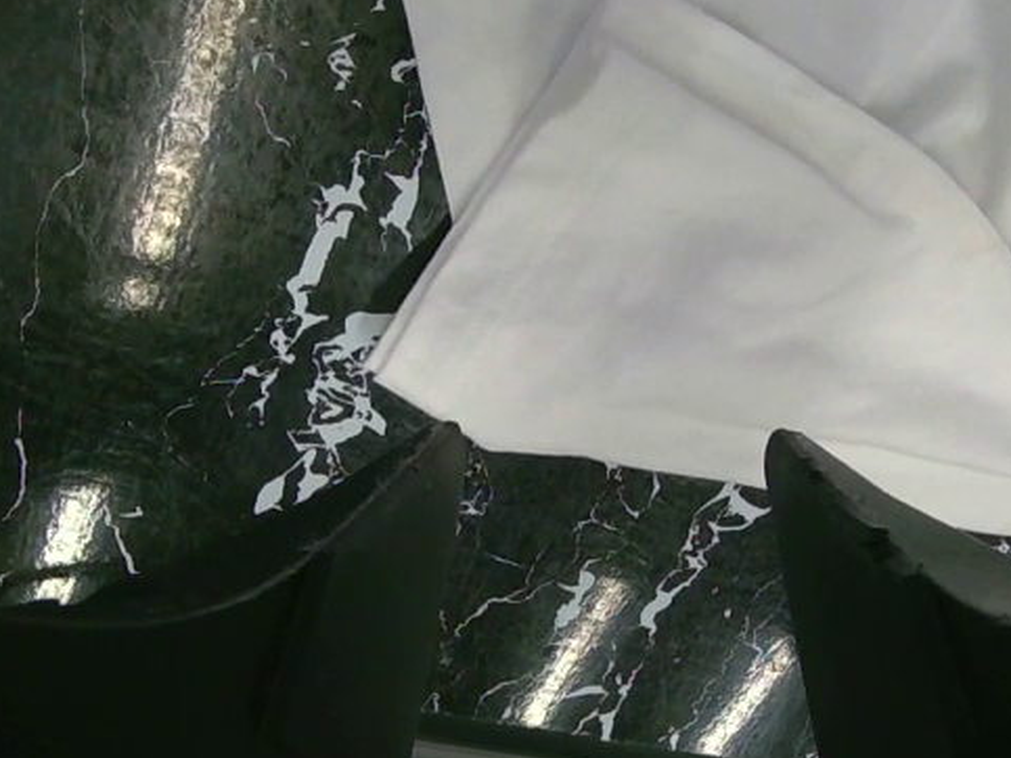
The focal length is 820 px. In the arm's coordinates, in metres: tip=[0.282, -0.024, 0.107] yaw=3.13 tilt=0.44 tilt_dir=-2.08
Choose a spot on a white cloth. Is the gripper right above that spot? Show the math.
White cloth: at (698, 260)
Spot straight below the gripper: (549, 268)
Offset right in the image ≈ 0.042 m
Offset up in the image ≈ -0.001 m
Image right, in the arm's axes = (cos(yaw), sin(yaw)) = (cos(3.13), sin(3.13)) = (-1.000, 0.012)
Image up, in the arm's axes = (-sin(yaw), cos(yaw)) = (-0.012, -1.000)
Move = offset right * image right + offset up * image up = 0.042 * (-1.000, 0.012) + (-0.001) * (-0.012, -1.000) = (-0.042, 0.002) m
Target = tip + move = (0.282, -0.024) + (-0.042, 0.002) = (0.240, -0.022) m
Length of the move = sqrt((-0.042)^2 + 0.002^2) = 0.042 m
Lined up (within 0.02 m)? 0.042 >= 0.02, so no
